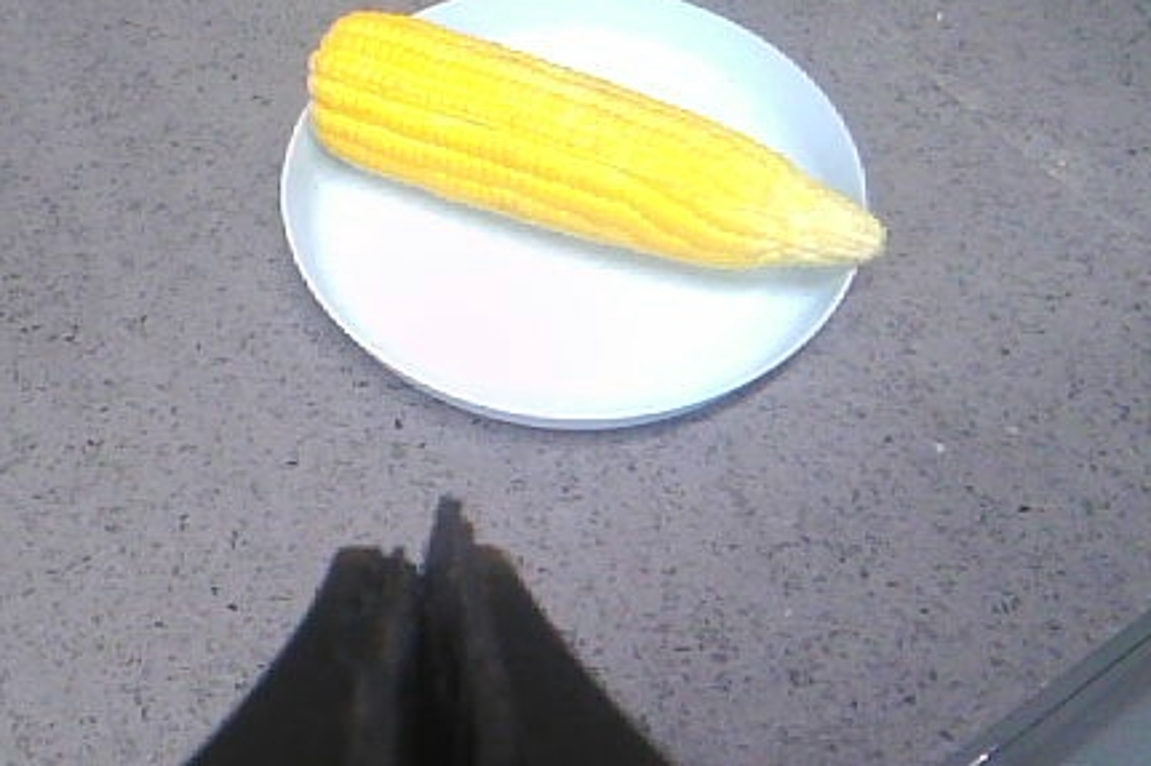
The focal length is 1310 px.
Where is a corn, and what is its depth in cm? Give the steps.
Position in the image: (457, 116)
Edges: (312, 68), (874, 255)
Apparent span = sqrt((874 - 312)^2 + (255 - 68)^2) = 592 px
Real span ≈ 17.7 cm
Depth = focal length * real span / apparent span = 1310 * 17.7 / 592 = 39.2 cm
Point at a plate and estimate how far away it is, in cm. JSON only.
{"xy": [511, 321], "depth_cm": 40.0}
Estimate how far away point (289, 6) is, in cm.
49.5
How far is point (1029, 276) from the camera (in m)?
0.410
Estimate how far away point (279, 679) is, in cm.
9.5
